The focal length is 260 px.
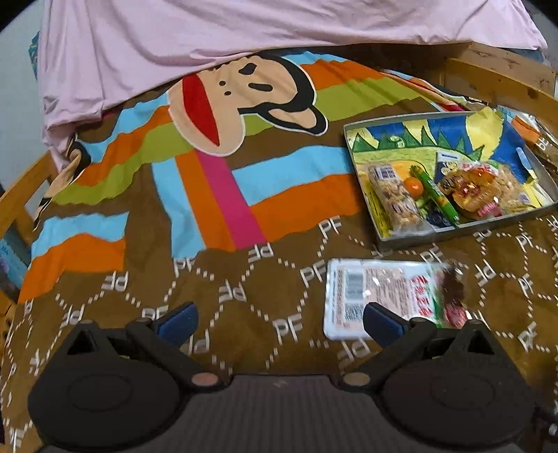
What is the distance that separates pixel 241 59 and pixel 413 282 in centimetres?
55.4

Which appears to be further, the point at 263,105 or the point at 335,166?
the point at 263,105

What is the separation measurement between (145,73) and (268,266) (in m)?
0.567

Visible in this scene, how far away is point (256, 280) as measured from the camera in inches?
11.75

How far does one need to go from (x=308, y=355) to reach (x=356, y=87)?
49.8cm

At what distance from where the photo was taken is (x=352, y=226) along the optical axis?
341mm

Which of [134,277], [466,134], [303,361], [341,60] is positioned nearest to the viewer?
[303,361]

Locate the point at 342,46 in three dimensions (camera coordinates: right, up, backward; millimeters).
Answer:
(158, 508, -517)

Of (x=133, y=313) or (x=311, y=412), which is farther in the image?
(x=133, y=313)

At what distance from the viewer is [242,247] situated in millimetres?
335

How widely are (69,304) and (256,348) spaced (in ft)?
0.728

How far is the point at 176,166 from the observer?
1.260 feet

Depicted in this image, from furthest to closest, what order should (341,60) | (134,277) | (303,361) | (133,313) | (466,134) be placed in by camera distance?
1. (341,60)
2. (466,134)
3. (134,277)
4. (133,313)
5. (303,361)

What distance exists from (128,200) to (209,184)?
142 mm

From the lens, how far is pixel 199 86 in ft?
1.483

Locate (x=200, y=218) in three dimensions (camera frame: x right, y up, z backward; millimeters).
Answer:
(-118, 35, -365)

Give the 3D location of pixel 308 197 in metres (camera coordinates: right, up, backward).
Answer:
(0.040, 0.066, -0.371)

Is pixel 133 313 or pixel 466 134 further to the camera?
pixel 466 134

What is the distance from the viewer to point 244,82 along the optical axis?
0.451 metres

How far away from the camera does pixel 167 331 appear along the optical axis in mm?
102

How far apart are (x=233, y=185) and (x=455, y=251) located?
0.330 meters

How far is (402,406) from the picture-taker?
0.149 feet

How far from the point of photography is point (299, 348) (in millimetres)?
237
